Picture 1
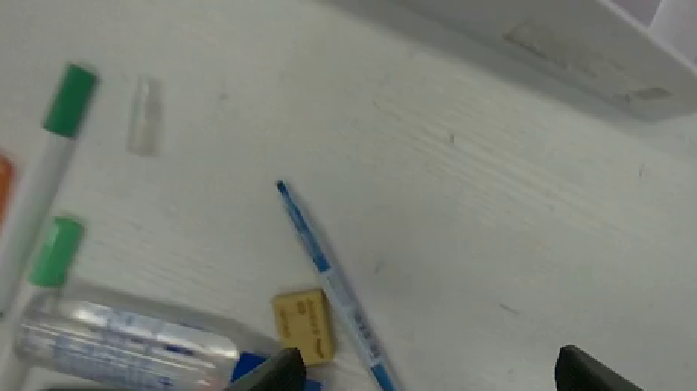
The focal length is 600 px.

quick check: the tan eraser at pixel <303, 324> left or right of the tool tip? Left.
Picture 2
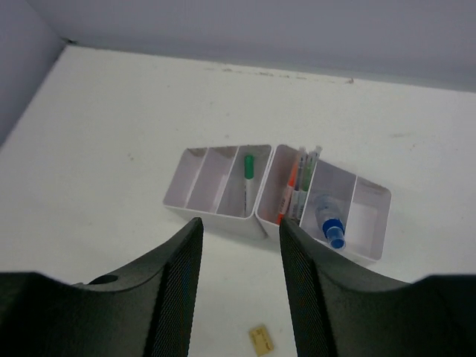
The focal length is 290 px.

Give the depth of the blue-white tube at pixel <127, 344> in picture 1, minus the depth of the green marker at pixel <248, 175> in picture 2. -128 millimeters.
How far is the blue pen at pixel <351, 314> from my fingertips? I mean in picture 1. 129 millimeters.
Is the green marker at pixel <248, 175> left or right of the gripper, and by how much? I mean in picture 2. Right 7 millimeters.
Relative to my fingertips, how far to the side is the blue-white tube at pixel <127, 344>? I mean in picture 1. Left 132 millimeters.
